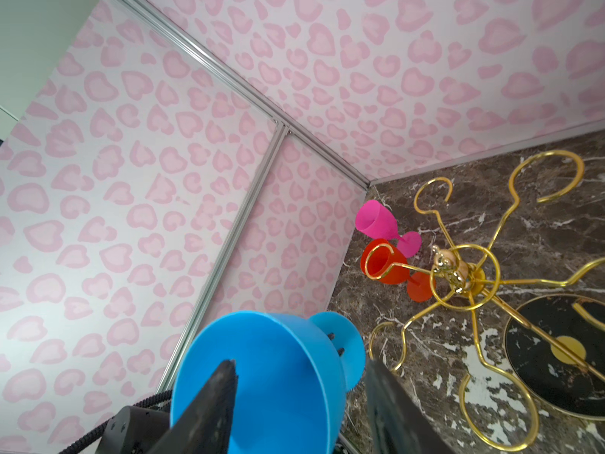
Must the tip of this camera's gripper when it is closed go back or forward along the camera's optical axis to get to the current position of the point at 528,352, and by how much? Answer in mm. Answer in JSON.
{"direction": "forward", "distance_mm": 309}

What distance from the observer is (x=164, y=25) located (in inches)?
27.07

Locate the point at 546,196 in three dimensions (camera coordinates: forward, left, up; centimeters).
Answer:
(48.8, -46.1, 5.3)

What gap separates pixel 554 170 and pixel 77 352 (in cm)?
112.4

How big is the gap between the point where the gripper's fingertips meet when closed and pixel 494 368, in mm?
493

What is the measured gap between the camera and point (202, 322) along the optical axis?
755mm

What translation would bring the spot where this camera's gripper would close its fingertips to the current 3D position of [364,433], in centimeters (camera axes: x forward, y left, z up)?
(48.9, -14.3, -39.2)

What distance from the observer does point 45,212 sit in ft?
1.944

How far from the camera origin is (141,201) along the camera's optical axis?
684 mm

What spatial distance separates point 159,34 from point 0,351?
825 millimetres

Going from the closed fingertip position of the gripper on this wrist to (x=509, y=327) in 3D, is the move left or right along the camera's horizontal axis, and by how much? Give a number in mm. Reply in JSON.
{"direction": "right", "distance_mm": 352}

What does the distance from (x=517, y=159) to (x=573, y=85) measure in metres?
0.144

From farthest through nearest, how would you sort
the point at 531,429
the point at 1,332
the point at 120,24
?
1. the point at 120,24
2. the point at 1,332
3. the point at 531,429

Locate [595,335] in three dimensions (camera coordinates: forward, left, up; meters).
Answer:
(0.358, -0.406, -0.140)

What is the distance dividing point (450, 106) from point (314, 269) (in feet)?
2.001

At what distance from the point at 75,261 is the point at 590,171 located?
1096 millimetres

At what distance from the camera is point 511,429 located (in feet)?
1.307

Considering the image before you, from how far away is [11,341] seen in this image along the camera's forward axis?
56.0 centimetres

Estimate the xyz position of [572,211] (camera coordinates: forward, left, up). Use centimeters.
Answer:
(45.2, -47.1, 2.5)

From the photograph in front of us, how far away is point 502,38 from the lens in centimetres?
44.4

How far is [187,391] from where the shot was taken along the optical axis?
0.133m

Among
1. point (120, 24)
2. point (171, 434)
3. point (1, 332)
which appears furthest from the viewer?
point (120, 24)

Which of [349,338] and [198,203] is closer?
[349,338]

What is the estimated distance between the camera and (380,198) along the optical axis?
896 millimetres

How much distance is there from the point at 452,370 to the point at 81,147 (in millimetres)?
964

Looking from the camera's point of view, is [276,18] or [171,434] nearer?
[171,434]

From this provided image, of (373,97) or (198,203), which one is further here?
(198,203)
